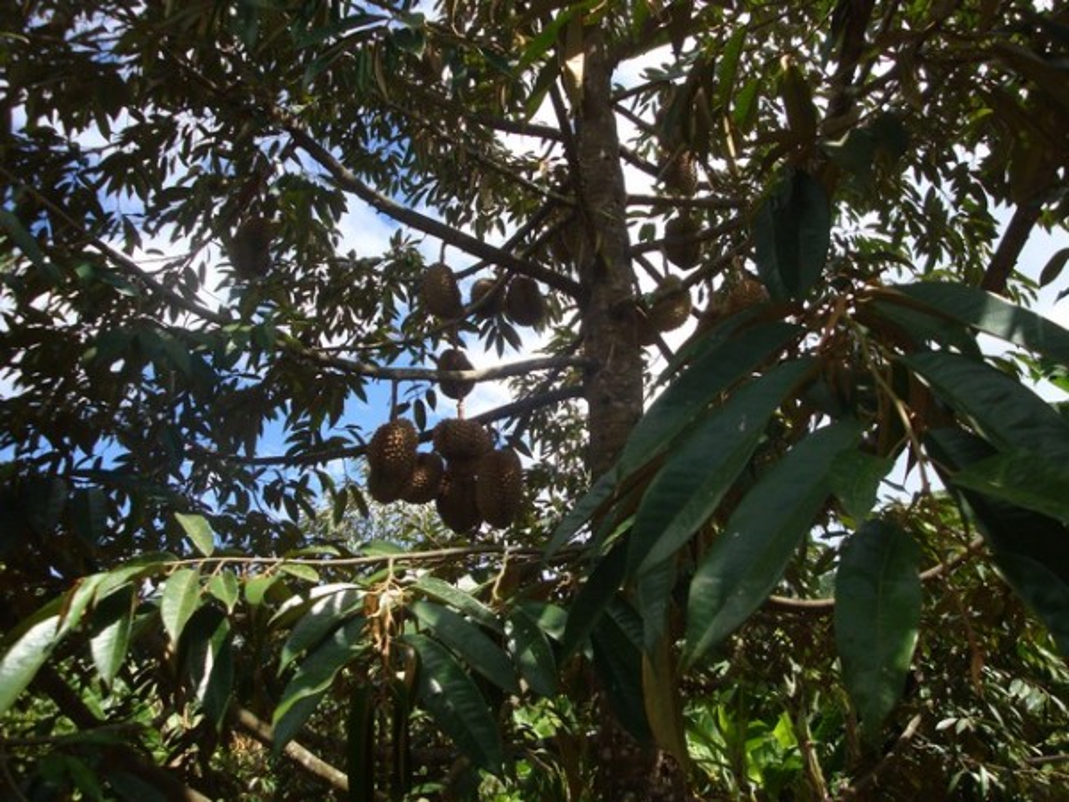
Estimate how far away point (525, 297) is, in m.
2.457
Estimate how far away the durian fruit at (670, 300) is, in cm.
212.5
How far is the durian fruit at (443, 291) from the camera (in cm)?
226.8
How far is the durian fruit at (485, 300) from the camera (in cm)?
259.7
